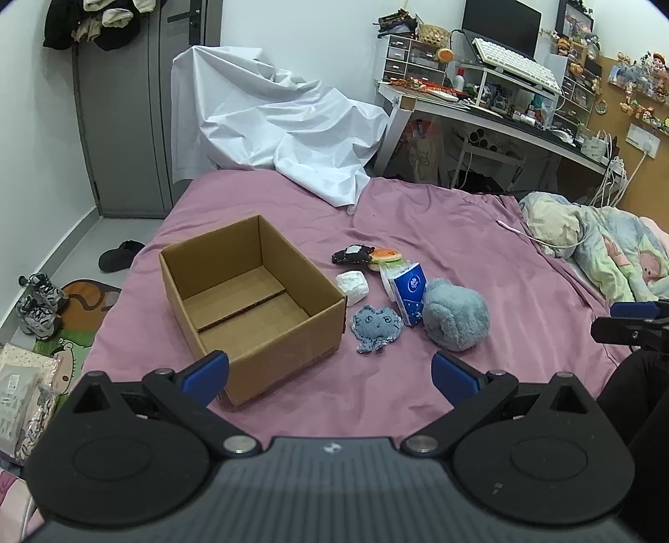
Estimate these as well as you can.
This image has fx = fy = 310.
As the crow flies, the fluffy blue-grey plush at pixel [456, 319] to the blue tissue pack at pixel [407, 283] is 0.085 m.
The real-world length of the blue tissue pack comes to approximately 0.072 m.
